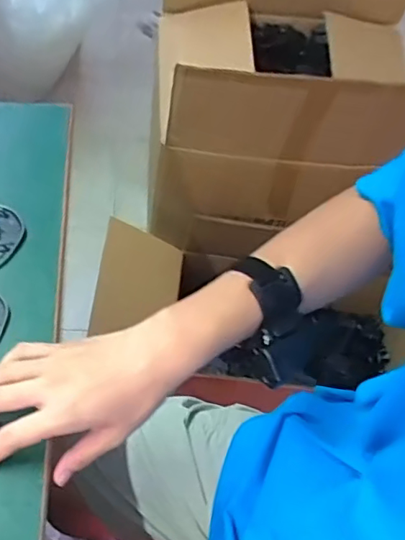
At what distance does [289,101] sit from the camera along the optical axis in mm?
1006

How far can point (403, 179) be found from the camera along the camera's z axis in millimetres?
449

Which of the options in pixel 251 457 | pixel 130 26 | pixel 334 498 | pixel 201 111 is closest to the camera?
pixel 334 498

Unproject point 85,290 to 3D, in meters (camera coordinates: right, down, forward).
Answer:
(-0.272, 0.051, 1.275)

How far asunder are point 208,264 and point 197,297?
2.529 ft

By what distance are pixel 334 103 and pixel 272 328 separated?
663 mm

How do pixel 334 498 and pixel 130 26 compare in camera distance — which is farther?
pixel 130 26

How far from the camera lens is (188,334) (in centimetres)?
42.5

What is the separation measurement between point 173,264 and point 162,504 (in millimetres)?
628

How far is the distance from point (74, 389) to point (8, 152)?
33.2cm

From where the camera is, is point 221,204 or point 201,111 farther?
point 221,204

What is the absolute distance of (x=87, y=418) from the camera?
38.9 cm

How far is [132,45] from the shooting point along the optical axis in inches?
72.54

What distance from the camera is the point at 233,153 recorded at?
1.11 metres

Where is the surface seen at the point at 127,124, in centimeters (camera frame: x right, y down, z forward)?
(-22.1, -39.7, 168.4)

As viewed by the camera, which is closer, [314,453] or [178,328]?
[178,328]

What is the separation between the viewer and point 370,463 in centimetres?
40.8

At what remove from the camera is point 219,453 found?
592 mm

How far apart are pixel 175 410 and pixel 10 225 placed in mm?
260

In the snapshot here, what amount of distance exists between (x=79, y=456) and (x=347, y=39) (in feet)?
4.10

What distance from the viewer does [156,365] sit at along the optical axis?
1.353 ft

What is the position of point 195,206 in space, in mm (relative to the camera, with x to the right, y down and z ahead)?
(-20, -122, 1210)

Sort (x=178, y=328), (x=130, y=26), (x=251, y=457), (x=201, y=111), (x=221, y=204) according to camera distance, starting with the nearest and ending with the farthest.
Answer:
1. (x=178, y=328)
2. (x=251, y=457)
3. (x=201, y=111)
4. (x=221, y=204)
5. (x=130, y=26)
